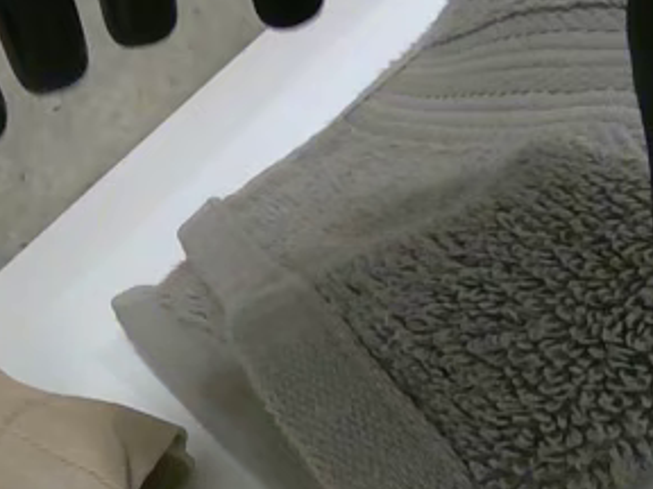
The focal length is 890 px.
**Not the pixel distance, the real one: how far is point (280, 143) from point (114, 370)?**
4.9 inches

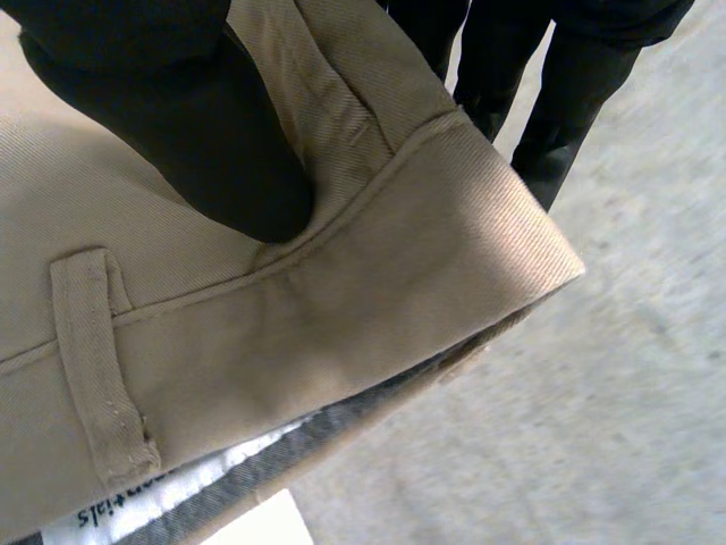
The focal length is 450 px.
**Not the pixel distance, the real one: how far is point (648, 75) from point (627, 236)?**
9.1 inches

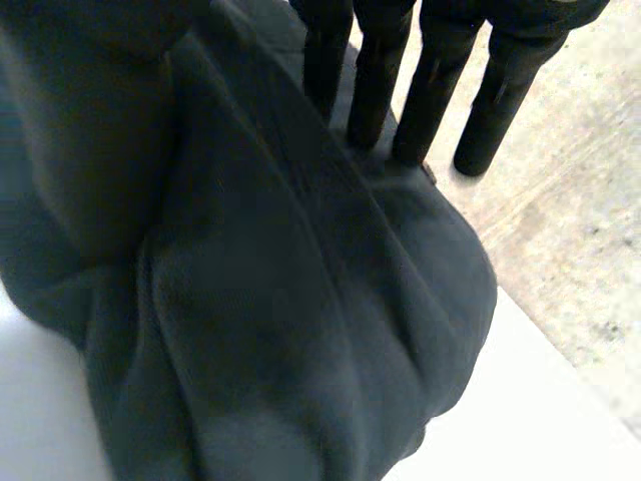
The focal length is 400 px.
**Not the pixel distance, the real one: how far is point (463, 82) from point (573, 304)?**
16.0 inches

